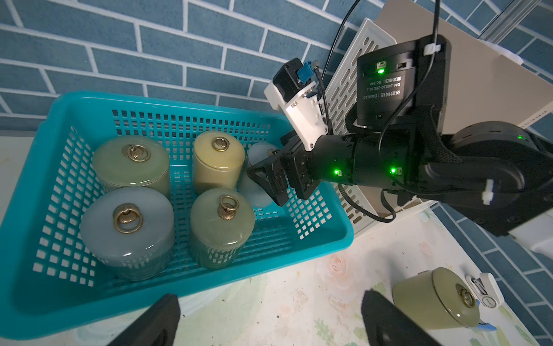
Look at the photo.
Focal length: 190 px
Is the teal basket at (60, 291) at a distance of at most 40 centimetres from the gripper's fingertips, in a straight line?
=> Yes
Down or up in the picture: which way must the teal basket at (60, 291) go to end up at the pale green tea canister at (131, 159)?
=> Up
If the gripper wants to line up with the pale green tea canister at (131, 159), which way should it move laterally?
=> Left
